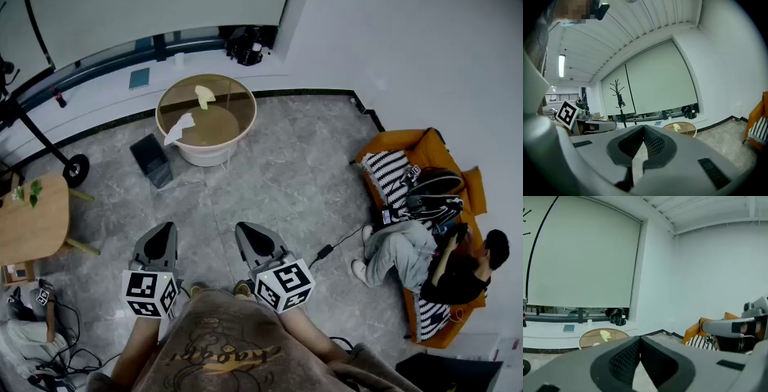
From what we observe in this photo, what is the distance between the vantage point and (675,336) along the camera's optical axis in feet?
6.656

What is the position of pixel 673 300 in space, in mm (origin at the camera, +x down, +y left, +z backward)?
(169, -714, -2176)

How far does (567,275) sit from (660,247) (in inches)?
73.58

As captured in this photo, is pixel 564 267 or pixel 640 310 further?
pixel 640 310

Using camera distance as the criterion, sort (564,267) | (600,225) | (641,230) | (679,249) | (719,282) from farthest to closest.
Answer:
(679,249)
(641,230)
(719,282)
(600,225)
(564,267)

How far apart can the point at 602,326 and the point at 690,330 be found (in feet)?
4.636

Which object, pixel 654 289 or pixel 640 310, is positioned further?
pixel 654 289

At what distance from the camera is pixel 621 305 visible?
1.572 metres

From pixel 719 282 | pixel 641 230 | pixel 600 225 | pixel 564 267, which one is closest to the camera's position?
pixel 564 267

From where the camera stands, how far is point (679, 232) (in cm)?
196.7

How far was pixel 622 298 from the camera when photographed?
5.156ft

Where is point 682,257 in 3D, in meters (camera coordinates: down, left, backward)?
(-0.946, -0.954, -2.049)

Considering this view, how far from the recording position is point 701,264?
67.77 inches

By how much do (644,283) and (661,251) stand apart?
87.9 cm

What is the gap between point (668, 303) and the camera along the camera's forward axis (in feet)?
7.269

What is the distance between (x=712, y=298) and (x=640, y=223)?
223.9 centimetres

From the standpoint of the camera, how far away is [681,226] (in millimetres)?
1866

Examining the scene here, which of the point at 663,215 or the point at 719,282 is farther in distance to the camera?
the point at 663,215

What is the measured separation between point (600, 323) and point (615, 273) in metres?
0.918

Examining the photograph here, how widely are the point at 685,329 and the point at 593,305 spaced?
2024 mm

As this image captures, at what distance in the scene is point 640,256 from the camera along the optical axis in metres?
1.605

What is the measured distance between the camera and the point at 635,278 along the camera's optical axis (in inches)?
65.33

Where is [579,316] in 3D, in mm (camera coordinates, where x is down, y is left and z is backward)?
(365, 1044, -1148)
